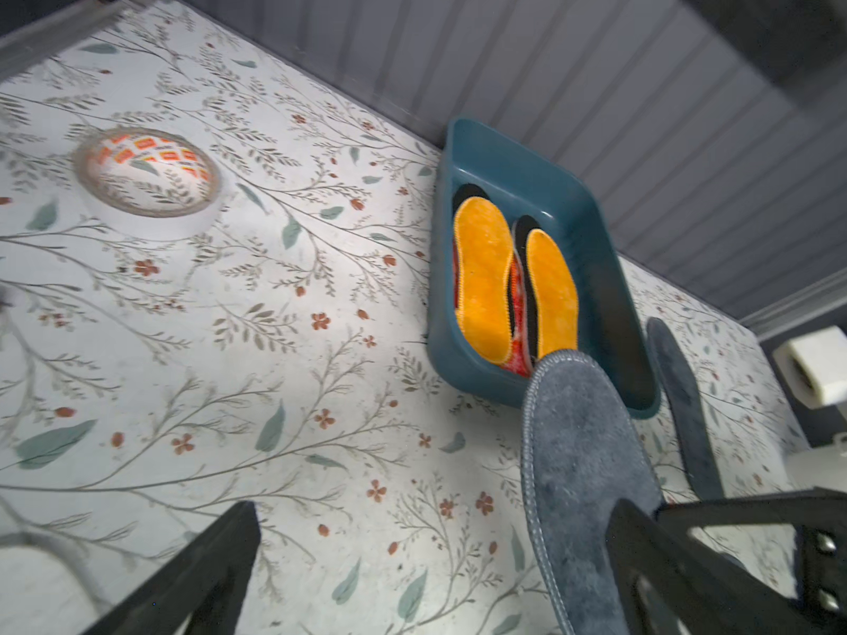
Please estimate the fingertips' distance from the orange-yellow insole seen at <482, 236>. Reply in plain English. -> From the fingertips, the distance to the orange-yellow insole seen at <482, 236> comes to 33.7cm.
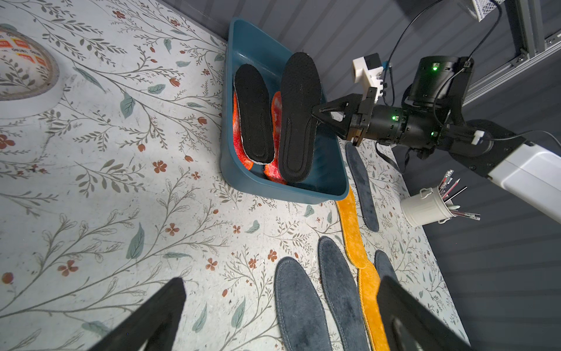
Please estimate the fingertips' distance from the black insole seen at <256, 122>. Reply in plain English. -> From the fingertips, the distance to the black insole seen at <256, 122> comes to 30.5cm.
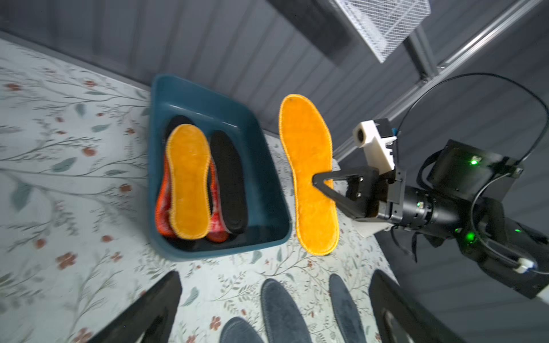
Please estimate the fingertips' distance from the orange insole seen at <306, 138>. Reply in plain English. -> From the fingertips, the distance to the orange insole seen at <306, 138> comes to 22.7cm.
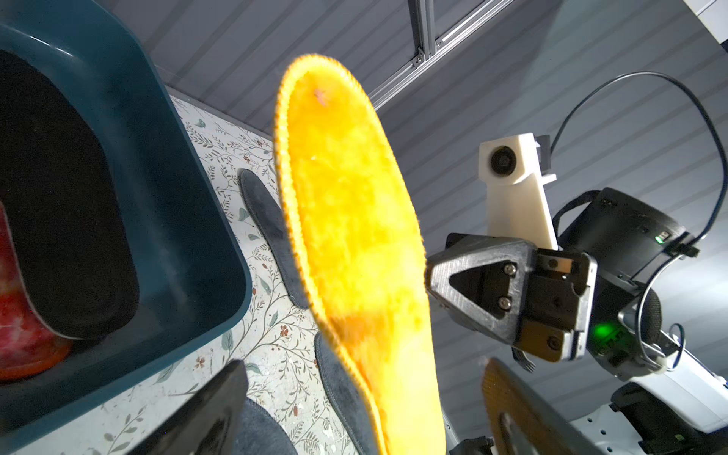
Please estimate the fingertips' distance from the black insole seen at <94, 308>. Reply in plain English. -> From the fingertips, the distance to the black insole seen at <94, 308> comes to 21.1cm.
